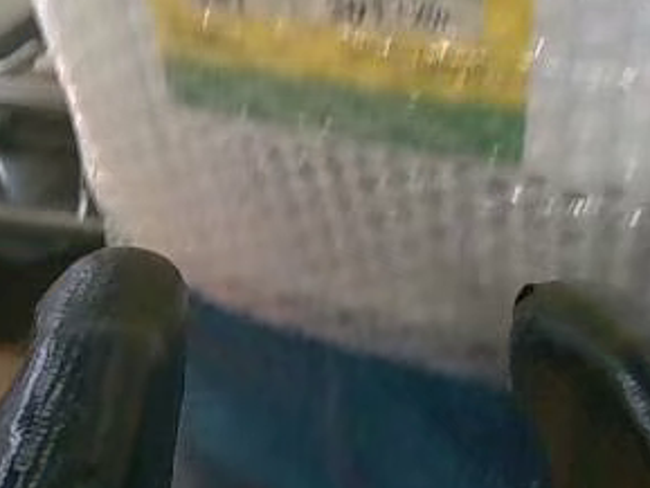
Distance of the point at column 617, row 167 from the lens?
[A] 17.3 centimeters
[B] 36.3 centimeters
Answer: [A] 17.3 centimeters
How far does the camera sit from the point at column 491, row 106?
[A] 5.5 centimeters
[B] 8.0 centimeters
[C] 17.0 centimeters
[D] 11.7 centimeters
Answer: [C] 17.0 centimeters
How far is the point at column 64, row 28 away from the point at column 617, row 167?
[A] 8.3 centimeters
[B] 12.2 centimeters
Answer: [B] 12.2 centimeters
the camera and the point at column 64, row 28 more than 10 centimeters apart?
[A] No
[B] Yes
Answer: [B] Yes
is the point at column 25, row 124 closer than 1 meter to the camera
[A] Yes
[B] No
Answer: [A] Yes
